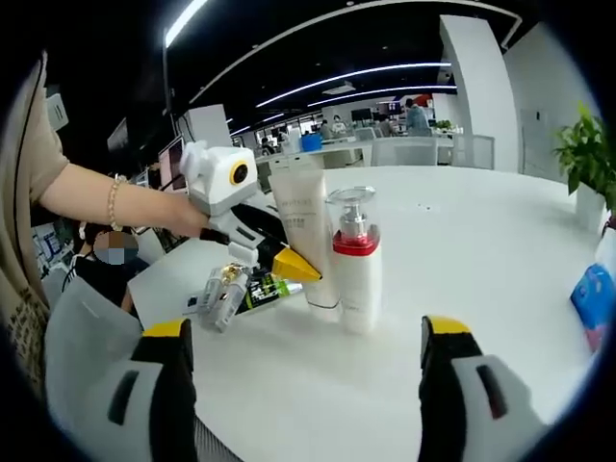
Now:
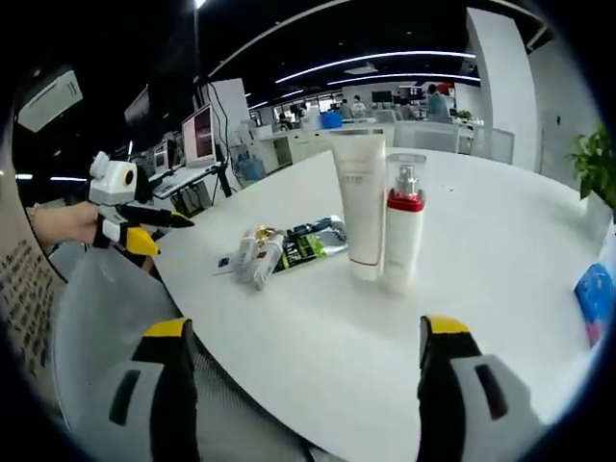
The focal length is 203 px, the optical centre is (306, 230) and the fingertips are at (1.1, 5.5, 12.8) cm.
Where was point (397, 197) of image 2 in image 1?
[343, 241]
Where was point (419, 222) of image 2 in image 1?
[372, 264]
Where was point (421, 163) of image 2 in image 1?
[368, 198]
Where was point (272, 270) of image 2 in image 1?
[235, 311]
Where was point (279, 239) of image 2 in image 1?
[243, 278]
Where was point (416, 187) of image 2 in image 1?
[365, 225]
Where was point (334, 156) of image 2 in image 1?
[275, 198]
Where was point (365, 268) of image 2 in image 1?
[324, 310]
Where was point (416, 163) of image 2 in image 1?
[362, 199]
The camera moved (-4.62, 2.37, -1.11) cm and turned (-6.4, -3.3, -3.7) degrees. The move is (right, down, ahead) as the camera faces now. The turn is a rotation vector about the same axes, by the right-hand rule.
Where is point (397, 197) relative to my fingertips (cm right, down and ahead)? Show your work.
In image 1: (343, 241)
Lens distortion: too large to triangulate
Estimated depth ≈ 18.0 cm
Right of the camera ≈ 8.8 cm
Down from the camera ≈ -3.1 cm
From the fingertips = (right, down, depth) - fingertips = (8.8, -3.1, 18.0) - (1.1, 5.5, 12.8) = (7.7, -8.6, 5.2) cm
Between the fingers? no
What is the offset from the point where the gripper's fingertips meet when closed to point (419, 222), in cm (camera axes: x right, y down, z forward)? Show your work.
In image 1: (372, 264)
Lens distortion: too large to triangulate
Estimated depth ≈ 17.6 cm
Right of the camera ≈ 11.0 cm
Down from the camera ≈ -0.7 cm
From the fingertips = (right, down, depth) - fingertips = (11.0, -0.7, 17.6) - (1.1, 5.5, 12.8) = (9.9, -6.2, 4.8) cm
Between the fingers? no
